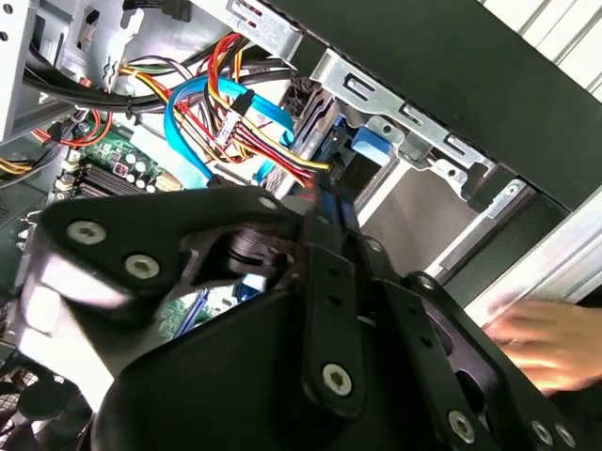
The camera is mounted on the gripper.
[request] In this picture, how far from the camera is the point at (96, 346)?
A: 1.3 cm B: 3.8 cm C: 6.5 cm D: 2.2 cm
[reply] C: 6.5 cm
[request] Estimate the camera's range to the point at (511, 301).
A: 40.0 cm B: 20.0 cm
[reply] A: 40.0 cm
[request] Quick sanity check: the point at (105, 355) more than 5 cm out from the camera?
A: Yes B: No
[reply] A: Yes
